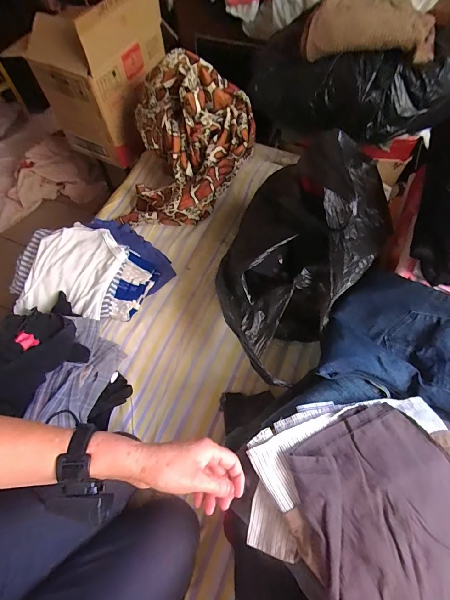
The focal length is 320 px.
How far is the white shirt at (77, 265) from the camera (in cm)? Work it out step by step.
Endpoints: (77, 223), (44, 312)
Physical span: about 23.4 cm
Span in pixels = sqrt((77 - 44)^2 + (312 - 223)^2) = 95 px
Distance from the camera = focal length * physical span / span in pixels = 320 * 23.4 / 95 = 78.8 cm
